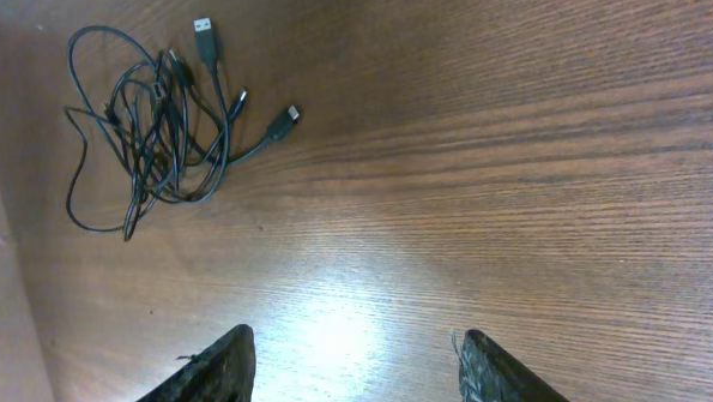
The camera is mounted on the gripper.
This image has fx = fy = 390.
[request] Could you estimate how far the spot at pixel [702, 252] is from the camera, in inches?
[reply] approximately 5.9 inches
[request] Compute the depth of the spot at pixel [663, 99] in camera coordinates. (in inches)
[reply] approximately 5.9 inches
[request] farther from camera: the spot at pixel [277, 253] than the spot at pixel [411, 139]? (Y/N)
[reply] Y
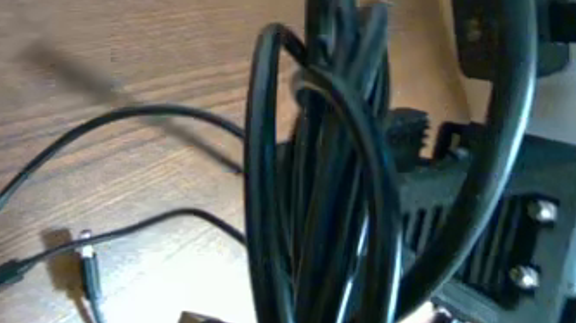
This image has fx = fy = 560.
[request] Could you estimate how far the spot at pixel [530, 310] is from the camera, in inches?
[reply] approximately 6.5 inches
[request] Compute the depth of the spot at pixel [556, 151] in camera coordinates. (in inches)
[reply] approximately 6.4 inches
